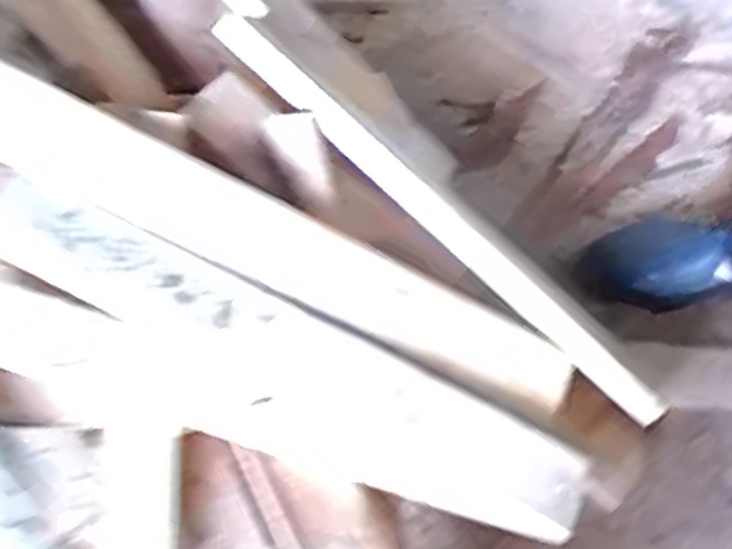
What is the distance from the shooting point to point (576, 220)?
1.041 metres

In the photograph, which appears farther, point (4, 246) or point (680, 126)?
point (680, 126)

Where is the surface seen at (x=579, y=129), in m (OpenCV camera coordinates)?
(0.239, -0.163, 1.110)

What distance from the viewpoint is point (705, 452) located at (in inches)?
35.63

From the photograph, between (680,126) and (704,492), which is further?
(680,126)

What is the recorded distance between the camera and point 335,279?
77.8 cm

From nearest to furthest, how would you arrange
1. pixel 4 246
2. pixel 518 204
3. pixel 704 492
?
pixel 4 246 → pixel 704 492 → pixel 518 204

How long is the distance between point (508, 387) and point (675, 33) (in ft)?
1.942

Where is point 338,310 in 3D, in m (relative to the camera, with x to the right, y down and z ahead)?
(-0.022, 0.028, 0.773)

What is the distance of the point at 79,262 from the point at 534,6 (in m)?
0.689

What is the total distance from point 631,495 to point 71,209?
1.750 feet

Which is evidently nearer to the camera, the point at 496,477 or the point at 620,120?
the point at 496,477

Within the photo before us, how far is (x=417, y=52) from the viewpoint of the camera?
1110 millimetres

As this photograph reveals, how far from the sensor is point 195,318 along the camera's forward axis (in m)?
0.760

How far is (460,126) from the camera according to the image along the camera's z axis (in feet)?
3.544

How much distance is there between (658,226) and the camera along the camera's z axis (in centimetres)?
105.9

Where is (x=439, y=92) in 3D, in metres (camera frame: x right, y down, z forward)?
(0.081, -0.202, 1.101)

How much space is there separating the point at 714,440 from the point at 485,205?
31.4cm

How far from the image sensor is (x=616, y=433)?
0.886 meters

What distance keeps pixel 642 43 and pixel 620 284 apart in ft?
1.146

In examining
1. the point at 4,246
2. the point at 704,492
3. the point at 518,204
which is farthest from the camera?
the point at 518,204

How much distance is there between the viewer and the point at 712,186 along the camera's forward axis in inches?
42.76

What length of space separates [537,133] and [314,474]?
0.504 meters
